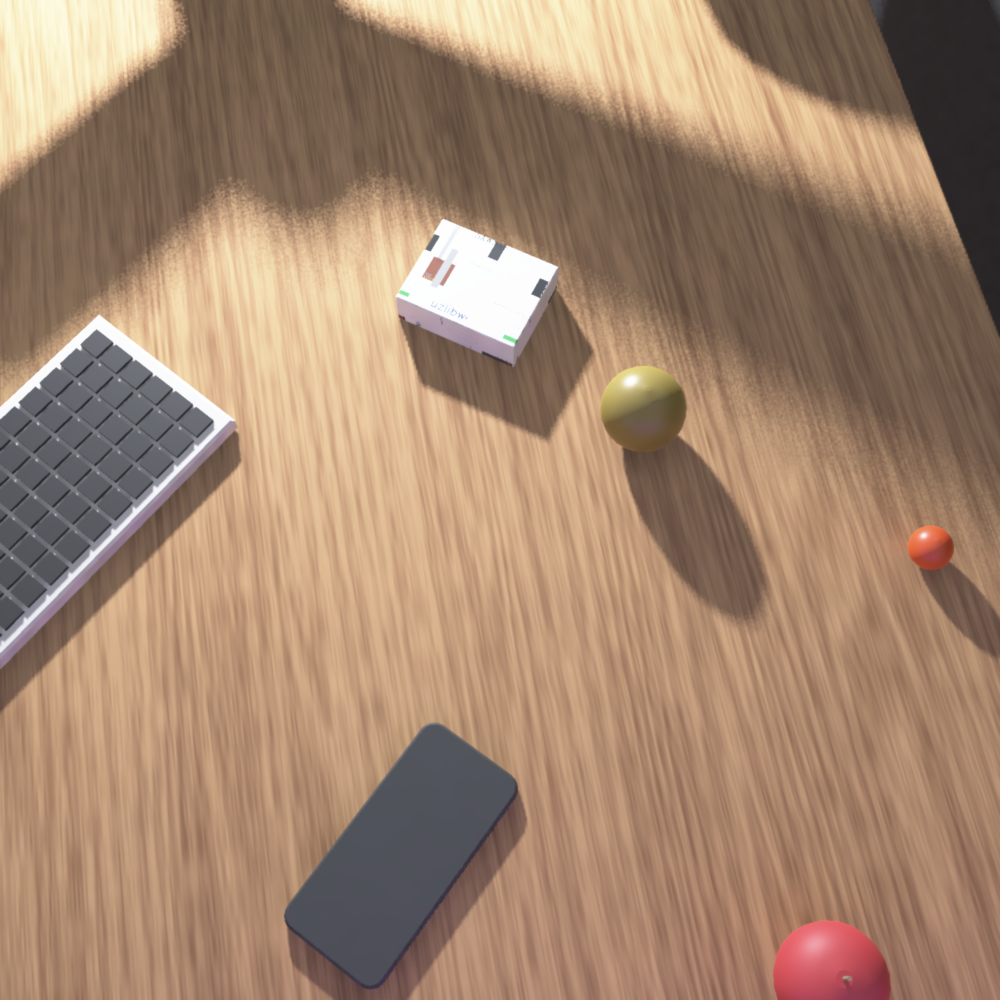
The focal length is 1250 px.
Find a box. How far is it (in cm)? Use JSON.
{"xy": [477, 292], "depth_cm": 86.2}
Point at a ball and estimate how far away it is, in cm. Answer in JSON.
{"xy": [643, 409], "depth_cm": 79.9}
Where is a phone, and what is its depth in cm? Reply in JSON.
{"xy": [401, 855], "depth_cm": 73.8}
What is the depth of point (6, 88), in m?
0.964
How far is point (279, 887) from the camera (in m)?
0.739
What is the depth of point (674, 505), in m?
0.832
